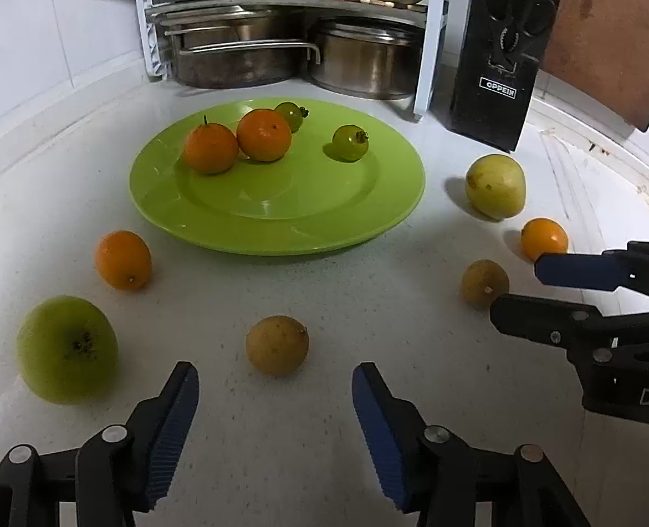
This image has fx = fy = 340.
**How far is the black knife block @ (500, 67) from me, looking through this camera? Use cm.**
28.7 cm

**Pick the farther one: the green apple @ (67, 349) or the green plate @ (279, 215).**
the green plate

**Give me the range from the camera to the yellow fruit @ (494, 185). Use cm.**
21.8 cm

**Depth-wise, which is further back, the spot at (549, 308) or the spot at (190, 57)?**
the spot at (190, 57)

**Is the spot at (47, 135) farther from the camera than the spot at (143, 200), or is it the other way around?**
the spot at (47, 135)

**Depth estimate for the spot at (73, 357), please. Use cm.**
10.5 cm

